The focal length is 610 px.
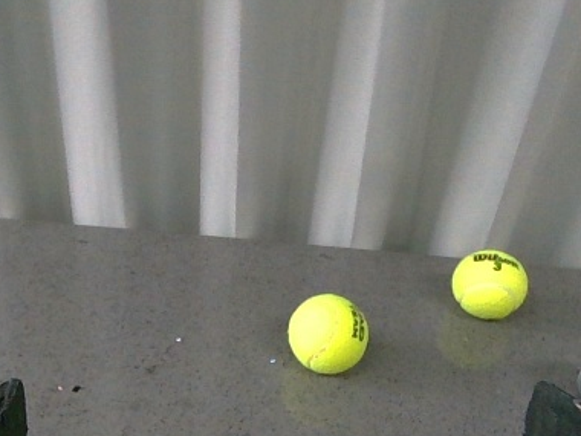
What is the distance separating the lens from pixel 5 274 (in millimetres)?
599

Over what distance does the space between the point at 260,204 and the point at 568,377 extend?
13.92 inches

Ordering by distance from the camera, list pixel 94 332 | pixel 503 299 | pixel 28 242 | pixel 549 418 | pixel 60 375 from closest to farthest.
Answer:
pixel 549 418
pixel 60 375
pixel 94 332
pixel 503 299
pixel 28 242

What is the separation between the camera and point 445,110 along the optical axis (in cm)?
67.3

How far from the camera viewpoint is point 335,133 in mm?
672

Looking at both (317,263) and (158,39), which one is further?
(317,263)

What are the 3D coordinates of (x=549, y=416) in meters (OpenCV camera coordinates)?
(0.039, 0.031, 0.096)

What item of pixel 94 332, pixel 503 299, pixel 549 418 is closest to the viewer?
pixel 549 418

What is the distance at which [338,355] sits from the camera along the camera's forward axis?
0.490m

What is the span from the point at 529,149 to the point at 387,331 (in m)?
0.257

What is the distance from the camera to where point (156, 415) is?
44.3cm

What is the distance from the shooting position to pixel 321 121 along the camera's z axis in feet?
2.196

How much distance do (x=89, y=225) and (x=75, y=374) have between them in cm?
27.9

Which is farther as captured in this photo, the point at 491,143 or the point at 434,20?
the point at 491,143

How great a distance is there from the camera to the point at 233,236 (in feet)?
2.379

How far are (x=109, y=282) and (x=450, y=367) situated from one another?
0.337 meters

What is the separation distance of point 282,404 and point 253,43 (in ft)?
1.172

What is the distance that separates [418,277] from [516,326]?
0.115 metres

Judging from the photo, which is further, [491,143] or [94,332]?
[491,143]

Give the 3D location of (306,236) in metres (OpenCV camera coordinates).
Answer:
(0.017, 0.023, 0.729)

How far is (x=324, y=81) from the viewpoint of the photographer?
65.2cm

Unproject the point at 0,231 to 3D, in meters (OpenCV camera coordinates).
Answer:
(-0.338, 0.015, 0.681)

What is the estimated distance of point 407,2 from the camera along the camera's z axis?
613mm
